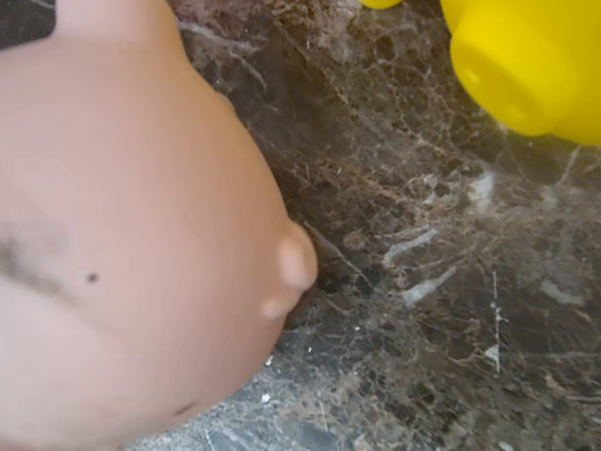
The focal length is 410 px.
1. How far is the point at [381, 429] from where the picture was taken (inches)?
5.8
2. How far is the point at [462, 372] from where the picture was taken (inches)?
5.7
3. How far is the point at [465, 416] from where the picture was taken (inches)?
5.5
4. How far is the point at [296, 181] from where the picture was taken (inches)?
7.0
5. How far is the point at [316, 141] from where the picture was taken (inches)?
7.0
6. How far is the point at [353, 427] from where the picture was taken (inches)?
5.9
